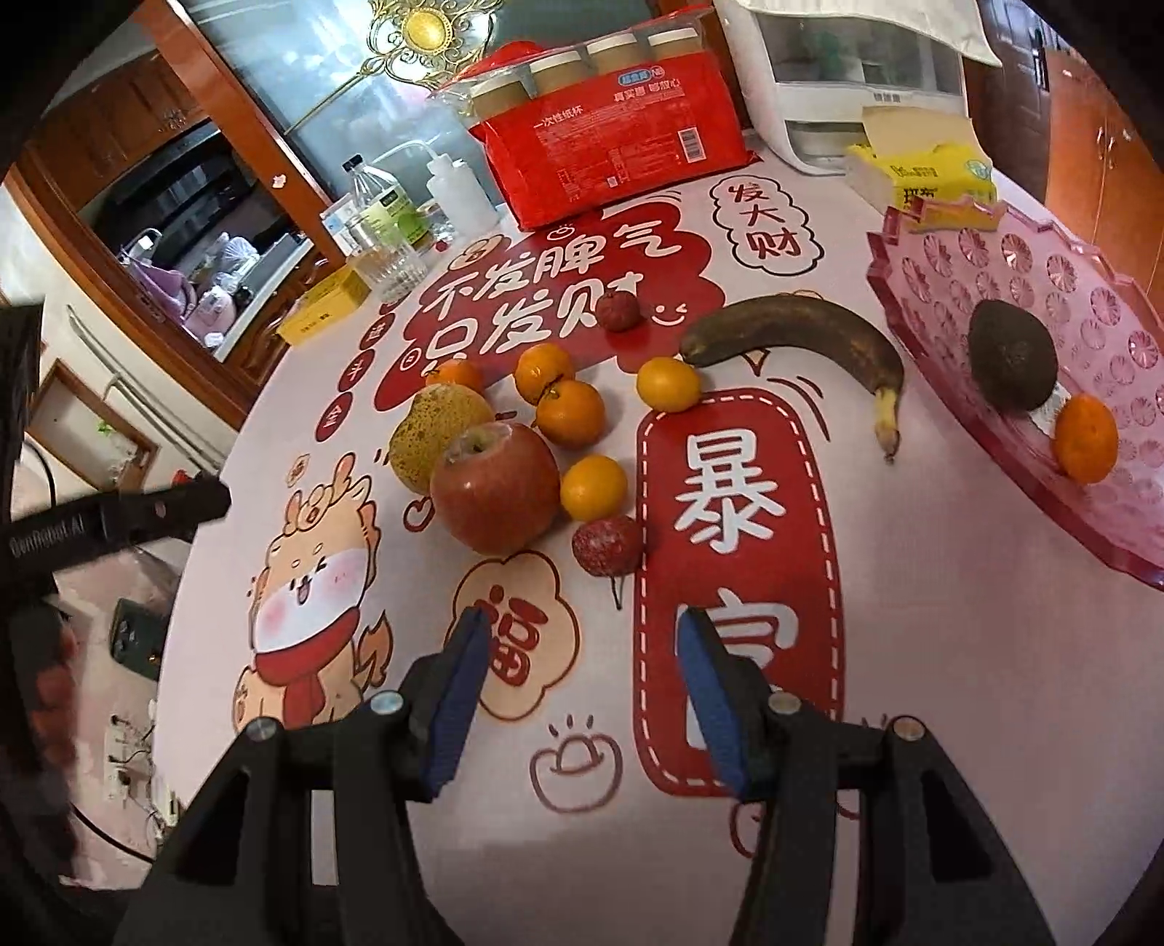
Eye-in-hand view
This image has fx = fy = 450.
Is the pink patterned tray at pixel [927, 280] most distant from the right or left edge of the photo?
left
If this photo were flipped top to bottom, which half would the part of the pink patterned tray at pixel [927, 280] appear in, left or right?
right
